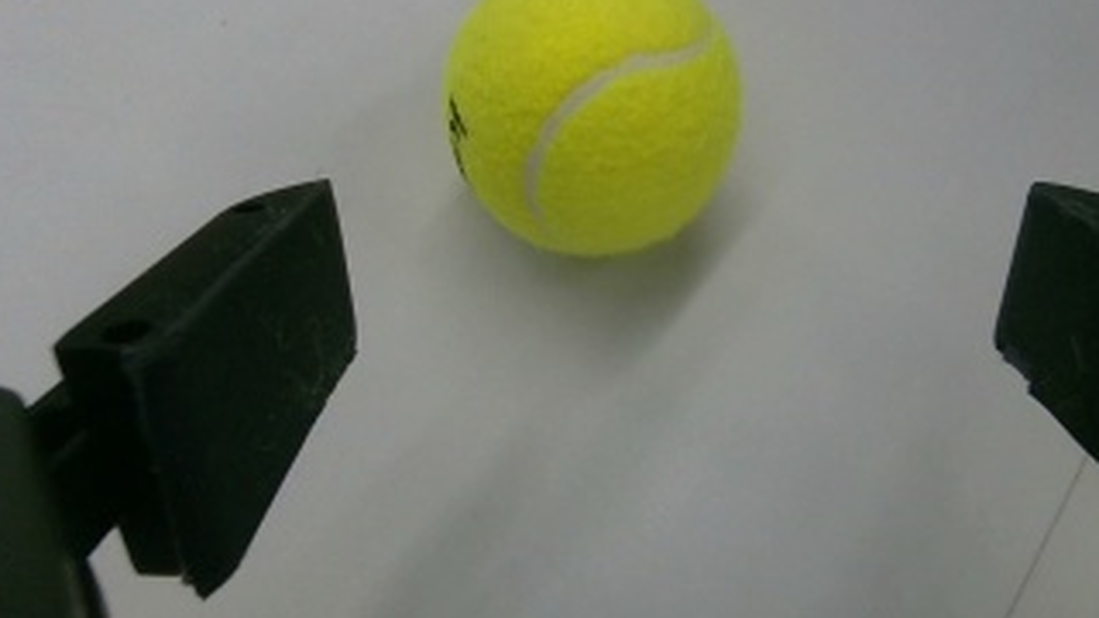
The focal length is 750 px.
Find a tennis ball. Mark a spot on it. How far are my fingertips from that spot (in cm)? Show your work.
Where the fingertips would meet: pixel (660, 249), depth ≈ 10.8 cm
Tennis ball: pixel (588, 111), depth ≈ 13.9 cm
Forward = object depth - fingertip depth = 13.9 - 10.8 = 3.1 cm
Right of the fingertips ≈ -1.2 cm
Down from the fingertips ≈ -2.7 cm
Distance = √(forward² + right² + down²) = √(3.1² + (-1.2)² + (-2.7)²) = 4.3 cm
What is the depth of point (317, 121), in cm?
19.7
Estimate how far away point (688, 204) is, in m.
0.16
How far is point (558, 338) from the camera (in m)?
0.18
